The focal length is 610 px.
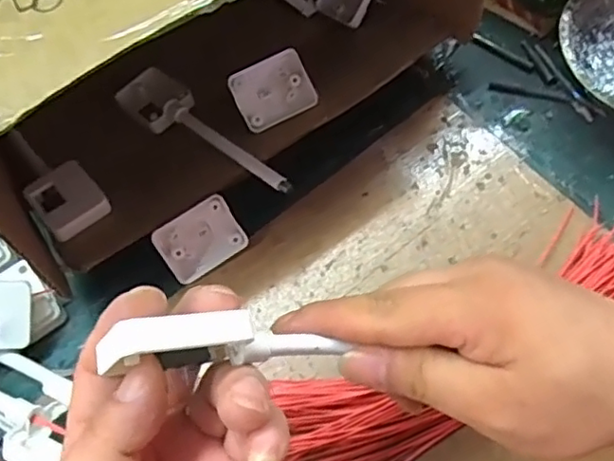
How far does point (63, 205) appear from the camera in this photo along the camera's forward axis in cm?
36.3

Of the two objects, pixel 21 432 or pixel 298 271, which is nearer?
pixel 21 432

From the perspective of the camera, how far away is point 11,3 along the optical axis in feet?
0.83

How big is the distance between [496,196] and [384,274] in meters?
0.09

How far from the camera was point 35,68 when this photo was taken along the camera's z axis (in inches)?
9.33

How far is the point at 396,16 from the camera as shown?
43.9cm

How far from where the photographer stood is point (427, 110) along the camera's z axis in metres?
0.41

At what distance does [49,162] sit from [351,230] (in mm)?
200

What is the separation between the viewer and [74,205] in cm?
36.3

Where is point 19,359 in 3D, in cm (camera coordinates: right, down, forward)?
(-16.2, 7.3, 34.2)

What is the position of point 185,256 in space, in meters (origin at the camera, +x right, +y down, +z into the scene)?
(-0.073, 0.016, 0.364)

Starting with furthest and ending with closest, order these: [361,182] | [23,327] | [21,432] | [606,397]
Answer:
[361,182]
[23,327]
[21,432]
[606,397]

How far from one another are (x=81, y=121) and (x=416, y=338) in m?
0.29

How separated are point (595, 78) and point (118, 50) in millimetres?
318

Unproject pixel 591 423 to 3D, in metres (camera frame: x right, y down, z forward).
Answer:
(0.099, 0.067, 0.214)

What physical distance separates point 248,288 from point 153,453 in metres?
0.14

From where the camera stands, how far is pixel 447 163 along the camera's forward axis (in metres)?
0.40

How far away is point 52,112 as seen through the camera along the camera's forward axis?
0.41m

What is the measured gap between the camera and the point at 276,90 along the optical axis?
390 mm

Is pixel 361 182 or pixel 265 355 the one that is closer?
pixel 265 355

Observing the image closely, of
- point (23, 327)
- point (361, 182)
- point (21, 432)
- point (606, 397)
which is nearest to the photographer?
point (606, 397)

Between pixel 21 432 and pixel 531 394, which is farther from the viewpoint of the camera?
pixel 21 432

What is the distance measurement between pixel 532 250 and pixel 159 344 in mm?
250
